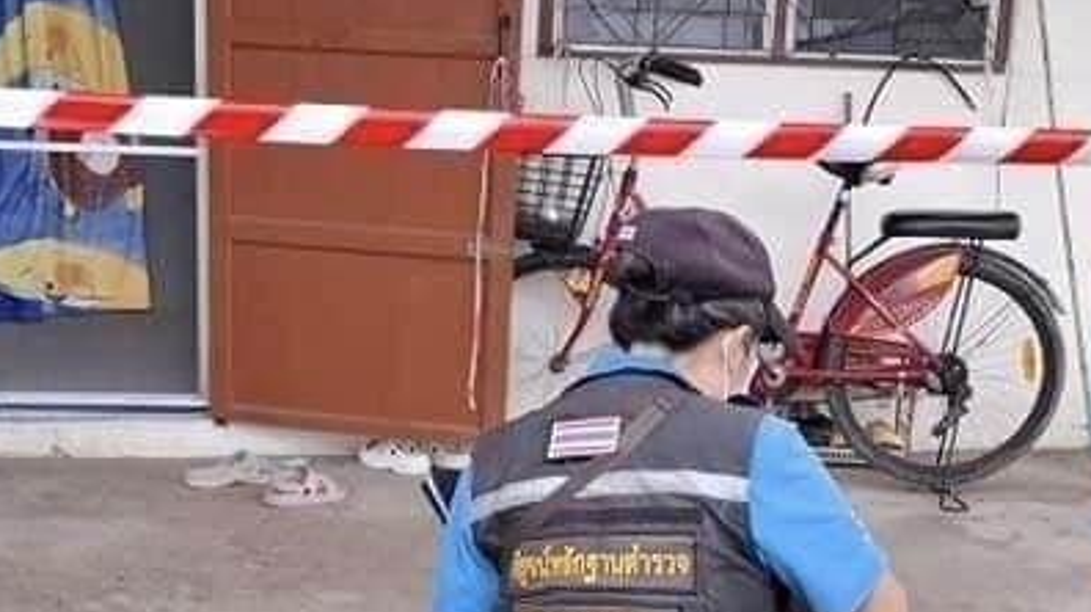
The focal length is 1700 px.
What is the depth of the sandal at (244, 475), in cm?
449.2
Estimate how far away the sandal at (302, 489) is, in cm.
436.7
